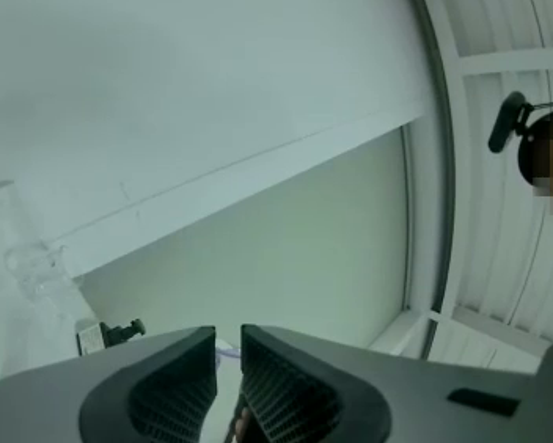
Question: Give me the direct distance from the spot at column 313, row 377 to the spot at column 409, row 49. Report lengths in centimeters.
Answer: Roughly 148.4 cm.

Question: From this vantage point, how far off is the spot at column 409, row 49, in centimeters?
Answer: Around 101.2 cm.

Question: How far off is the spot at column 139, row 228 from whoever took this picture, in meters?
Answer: 0.448 m from the camera.

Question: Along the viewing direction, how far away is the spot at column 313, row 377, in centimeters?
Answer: About 7.0 cm from the camera.

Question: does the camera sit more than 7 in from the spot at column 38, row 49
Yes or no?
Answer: Yes

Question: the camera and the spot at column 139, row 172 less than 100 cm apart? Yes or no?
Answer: Yes

